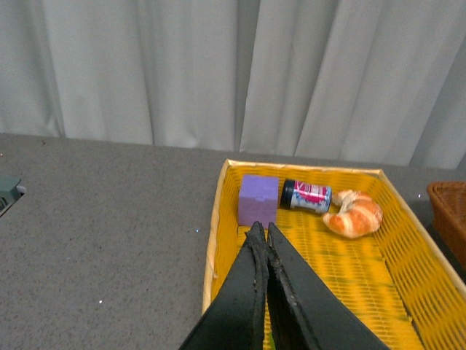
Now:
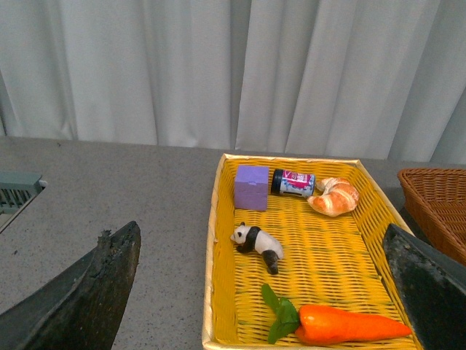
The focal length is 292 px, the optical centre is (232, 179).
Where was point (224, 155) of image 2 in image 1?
[227, 161]
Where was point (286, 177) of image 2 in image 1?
[298, 189]
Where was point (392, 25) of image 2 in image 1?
[427, 12]
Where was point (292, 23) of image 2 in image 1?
[309, 9]
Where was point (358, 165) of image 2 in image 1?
[381, 176]
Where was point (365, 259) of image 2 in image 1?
[391, 293]
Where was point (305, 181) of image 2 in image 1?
[320, 194]
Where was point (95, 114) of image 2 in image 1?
[83, 110]
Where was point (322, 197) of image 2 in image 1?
[341, 216]
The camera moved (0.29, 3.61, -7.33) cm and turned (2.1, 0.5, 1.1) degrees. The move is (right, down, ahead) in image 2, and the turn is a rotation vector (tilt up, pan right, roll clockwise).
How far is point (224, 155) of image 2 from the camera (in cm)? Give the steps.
Match in image 1: (227, 161)
Lens distortion: small
Corrected for the turn = (227, 161) rotated by (-2.1, -0.5, -1.1) degrees = (224, 172)
Shift in y = 172 − 155 = 17 px
Pixels from centre = 172 − 179 = -7 px
Depth = (focal length × move down − pixels from centre × move ahead) / shift = (292 × 3.61 − (-7) × (-7.33)) / 17 = (1054.12 − 51.31) / 17 = 1002.81 / 17 = 59.0 cm
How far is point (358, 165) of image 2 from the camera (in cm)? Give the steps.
Match in image 1: (381, 176)
Lens distortion: small
Corrected for the turn = (381, 176) rotated by (-2.1, -0.5, -1.1) degrees = (378, 184)
Shift in x = 378 − 358 = 20 px
Pixels from centre = 378 − 232 = 146 px
Depth = (focal length × move right − pixels from centre × move ahead) / shift = (292 × 0.29 − 146 × (-7.33)) / 20 = (84.68 − (-1070.18)) / 20 = 1154.86 / 20 = 57.7 cm
